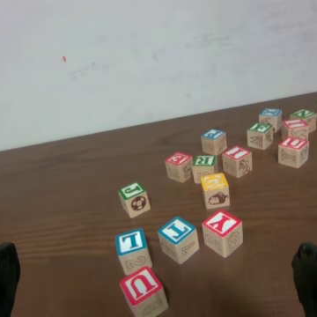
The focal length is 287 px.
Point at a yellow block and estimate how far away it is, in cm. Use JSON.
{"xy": [215, 187], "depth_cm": 34.5}
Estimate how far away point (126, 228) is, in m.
0.36
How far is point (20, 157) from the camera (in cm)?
61.5
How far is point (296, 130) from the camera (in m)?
0.42
